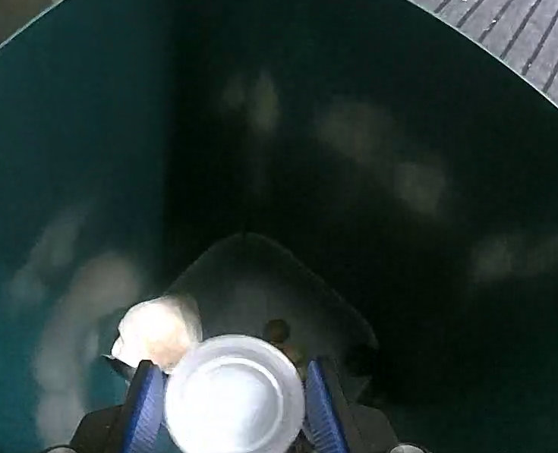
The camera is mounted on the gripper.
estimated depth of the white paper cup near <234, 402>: 11.6 cm.
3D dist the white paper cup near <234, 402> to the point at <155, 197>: 19.6 cm.
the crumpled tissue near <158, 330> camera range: 35.2 cm.
